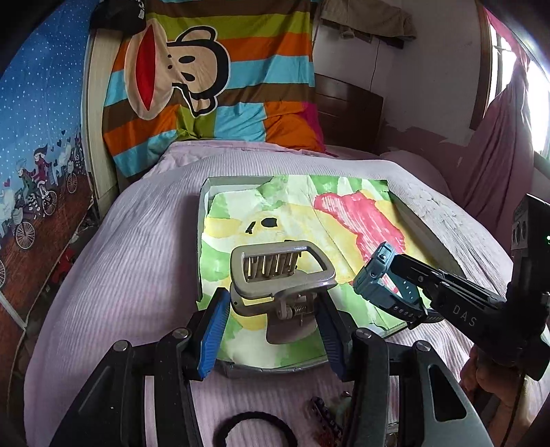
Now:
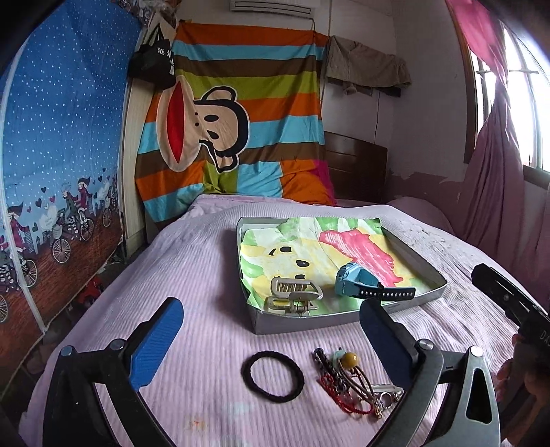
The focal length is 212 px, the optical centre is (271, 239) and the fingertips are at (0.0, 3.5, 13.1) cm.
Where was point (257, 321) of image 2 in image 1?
[228, 372]
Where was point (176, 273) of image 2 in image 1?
[114, 281]
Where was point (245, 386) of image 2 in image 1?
out of view
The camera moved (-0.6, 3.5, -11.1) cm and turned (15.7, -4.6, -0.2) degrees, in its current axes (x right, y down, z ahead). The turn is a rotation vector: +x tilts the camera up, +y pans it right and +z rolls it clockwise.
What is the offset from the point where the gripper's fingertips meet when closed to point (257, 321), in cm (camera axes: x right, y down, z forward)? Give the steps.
In image 1: (228, 372)
Lens distortion: too large to triangulate
Depth by eye ≈ 20.4 cm
Right of the camera ≈ -1.5 cm
Down from the camera ≈ 8.3 cm
Offset = (right, down, depth) - fingertips = (-1.5, 8.3, 20.4) - (0.0, 3.5, 13.1) = (-1.5, 4.8, 7.3) cm
Would closing now pinch that exact spot? no
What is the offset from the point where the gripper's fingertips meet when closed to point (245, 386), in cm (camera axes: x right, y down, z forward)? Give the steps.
In image 1: out of view, so can't triangulate
Depth by eye ≈ 14.6 cm
Right of the camera ≈ -2.2 cm
Down from the camera ≈ 12.3 cm
Offset = (right, down, depth) - fingertips = (-2.2, 12.3, 14.6) - (0.0, 3.5, 13.1) = (-2.2, 8.8, 1.5) cm
Would closing now pinch that exact spot? no
